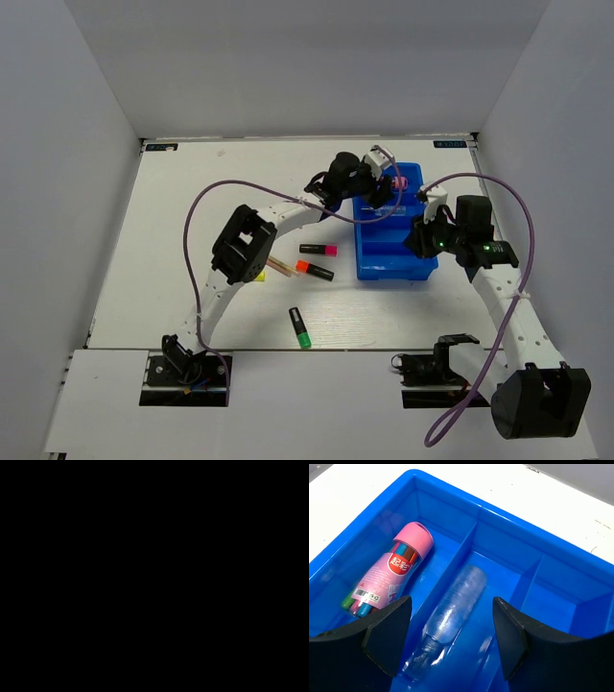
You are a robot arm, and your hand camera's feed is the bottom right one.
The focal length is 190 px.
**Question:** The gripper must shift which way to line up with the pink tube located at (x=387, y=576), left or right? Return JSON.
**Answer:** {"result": "left"}

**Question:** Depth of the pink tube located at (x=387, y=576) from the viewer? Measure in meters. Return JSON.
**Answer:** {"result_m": 0.192}

